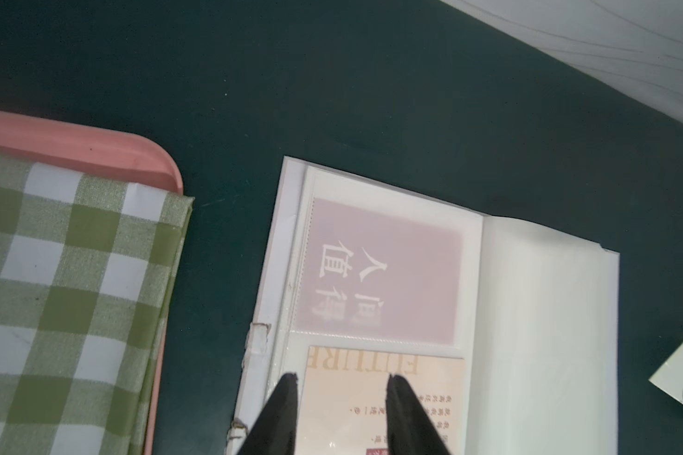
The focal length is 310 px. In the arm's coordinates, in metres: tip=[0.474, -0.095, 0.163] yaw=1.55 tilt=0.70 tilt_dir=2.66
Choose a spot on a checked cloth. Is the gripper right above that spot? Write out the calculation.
Checked cloth: pixel (23, 287)
Going straight down, the gripper lands at: (277, 324)
Offset right in the picture ≈ -0.140 m
Offset up in the picture ≈ 0.027 m
Picture right, in the arm's axes = (cos(yaw), sin(yaw)) = (cos(1.55), sin(1.55)) = (0.021, 1.000)
Picture up, in the arm's axes = (-sin(yaw), cos(yaw)) = (-1.000, 0.021)
Move = offset right × picture right + offset up × picture up = -0.140 × (0.021, 1.000) + 0.027 × (-1.000, 0.021) = (-0.030, -0.139) m
Target = tip + move = (0.474, -0.095) + (-0.030, -0.139) = (0.444, -0.234) m
Distance to move = √((-0.030)² + (-0.139)²) = 0.142 m
Lined up (within 0.02 m)? 0.142 ≥ 0.02, so no
